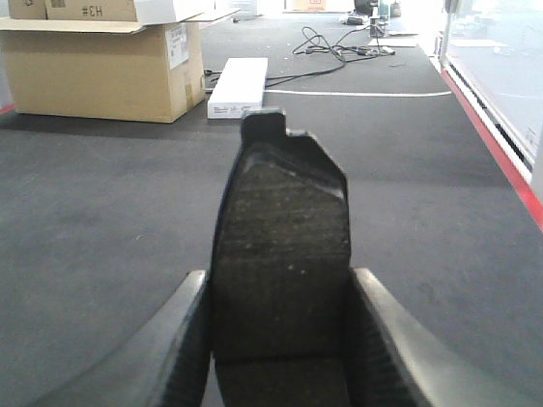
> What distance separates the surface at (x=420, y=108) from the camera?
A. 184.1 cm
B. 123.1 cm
B
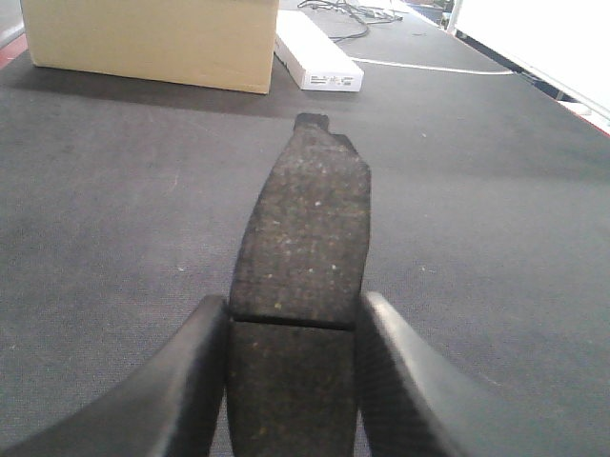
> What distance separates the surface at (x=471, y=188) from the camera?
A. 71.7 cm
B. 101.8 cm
A
